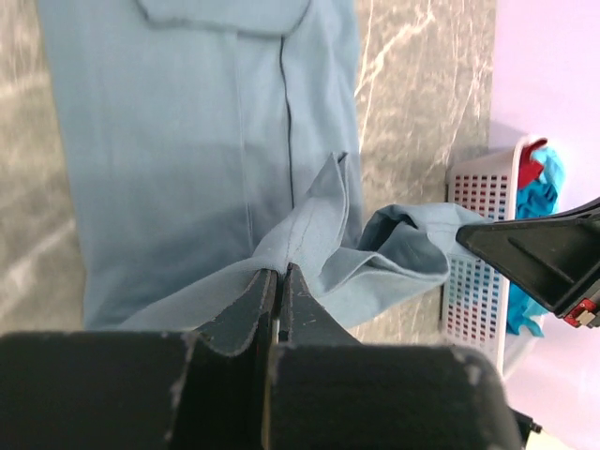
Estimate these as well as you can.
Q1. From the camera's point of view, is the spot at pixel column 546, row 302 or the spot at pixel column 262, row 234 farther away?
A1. The spot at pixel column 262, row 234

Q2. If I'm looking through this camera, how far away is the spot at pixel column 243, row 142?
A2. 11.3 inches

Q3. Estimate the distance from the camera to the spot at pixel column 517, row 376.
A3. 28.4 inches

